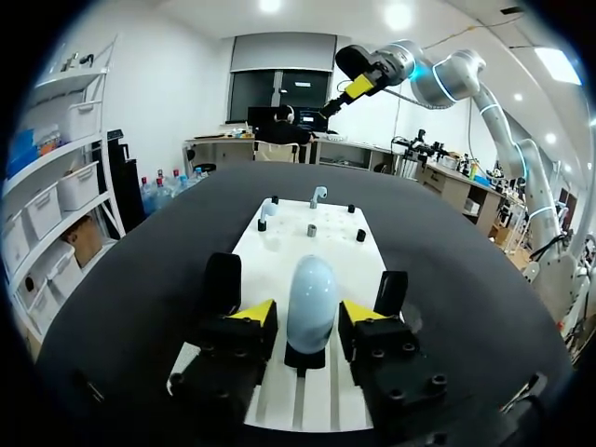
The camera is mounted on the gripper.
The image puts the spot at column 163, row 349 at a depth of 90 millimetres.
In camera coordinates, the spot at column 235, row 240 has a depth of 218 millimetres.
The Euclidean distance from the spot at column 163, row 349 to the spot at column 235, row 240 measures 148 millimetres.
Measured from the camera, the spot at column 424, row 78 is 288 millimetres away.
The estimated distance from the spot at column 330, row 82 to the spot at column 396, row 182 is 2647 millimetres.
